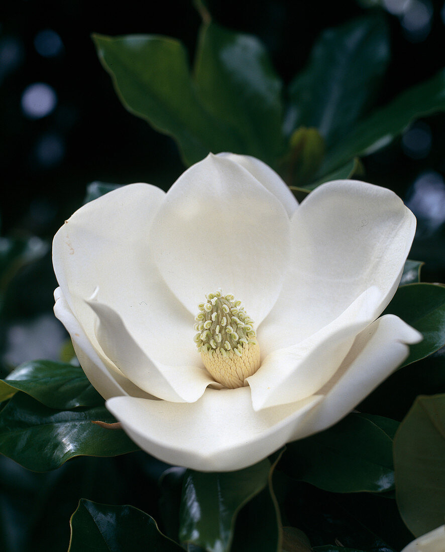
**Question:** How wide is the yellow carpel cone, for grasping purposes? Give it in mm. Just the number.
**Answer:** 32

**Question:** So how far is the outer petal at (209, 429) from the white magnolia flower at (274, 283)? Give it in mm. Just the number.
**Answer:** 104

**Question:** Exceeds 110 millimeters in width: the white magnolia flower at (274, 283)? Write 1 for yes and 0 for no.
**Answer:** 1

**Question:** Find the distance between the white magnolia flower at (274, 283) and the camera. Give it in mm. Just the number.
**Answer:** 443

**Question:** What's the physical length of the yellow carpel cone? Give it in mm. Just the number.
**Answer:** 52

